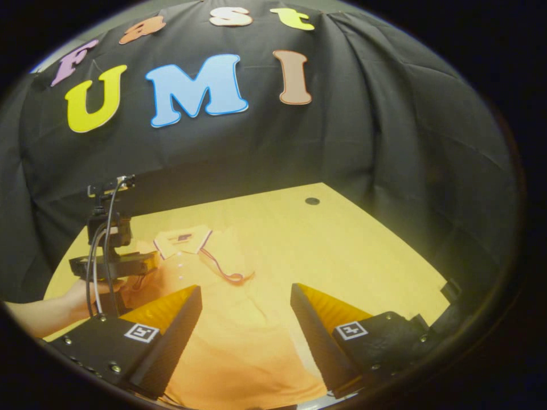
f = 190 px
Q: From where this photo was taken, how far away is the shirt at pixel x=239, y=347, in cm?
A: 21cm
Q: Point x=154, y=238 vs point x=246, y=340: is the first one farther from the camera?
A: Yes
Q: How far into the scene is the table at pixel x=347, y=245, counting from the camera, in cm?
A: 45cm
Q: Say the depth of point x=107, y=154. Measure in cm.
A: 44cm
Q: distance from camera to point x=212, y=139, in cm?
A: 57cm
Q: Has point x=223, y=216 got more than 130cm of space between it and the camera?
A: No
